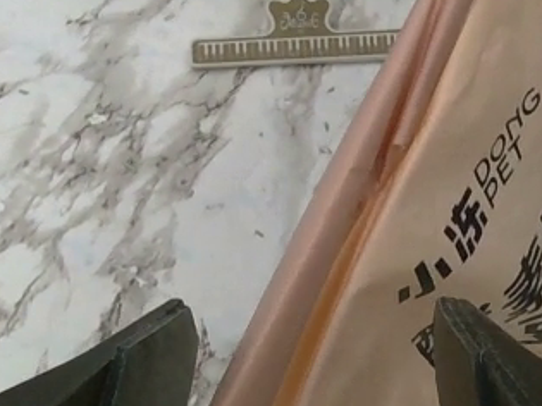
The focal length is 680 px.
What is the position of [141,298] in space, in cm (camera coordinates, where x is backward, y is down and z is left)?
(-40.6, 5.6, 7.5)

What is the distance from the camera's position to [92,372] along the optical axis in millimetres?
101

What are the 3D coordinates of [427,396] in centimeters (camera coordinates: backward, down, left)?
(-17.6, 5.2, -4.2)

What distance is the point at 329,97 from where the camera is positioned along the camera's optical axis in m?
0.449

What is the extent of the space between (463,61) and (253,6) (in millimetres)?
367

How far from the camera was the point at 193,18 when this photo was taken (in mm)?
486

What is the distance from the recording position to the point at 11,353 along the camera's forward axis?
400mm

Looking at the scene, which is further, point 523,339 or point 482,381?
point 523,339

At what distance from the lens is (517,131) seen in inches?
6.39

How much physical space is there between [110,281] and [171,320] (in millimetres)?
294

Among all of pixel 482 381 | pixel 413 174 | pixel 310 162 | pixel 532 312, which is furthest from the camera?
pixel 310 162

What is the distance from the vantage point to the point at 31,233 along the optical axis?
43.0 centimetres

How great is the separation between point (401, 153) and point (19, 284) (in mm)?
335

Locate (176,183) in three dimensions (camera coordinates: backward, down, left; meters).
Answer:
(-0.434, -0.012, 0.058)

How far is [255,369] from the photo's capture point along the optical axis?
0.128 m

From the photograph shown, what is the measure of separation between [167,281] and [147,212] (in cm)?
4.8

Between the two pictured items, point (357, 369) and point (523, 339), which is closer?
point (357, 369)

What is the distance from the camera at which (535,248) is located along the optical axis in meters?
0.180

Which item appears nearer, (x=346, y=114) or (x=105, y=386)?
(x=105, y=386)

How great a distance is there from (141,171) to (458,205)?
314mm

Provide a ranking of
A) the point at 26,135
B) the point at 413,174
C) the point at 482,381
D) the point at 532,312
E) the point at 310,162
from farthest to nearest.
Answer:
the point at 26,135
the point at 310,162
the point at 532,312
the point at 413,174
the point at 482,381

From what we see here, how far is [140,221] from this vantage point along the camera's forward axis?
0.426 m

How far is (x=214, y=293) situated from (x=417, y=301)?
10.25 inches
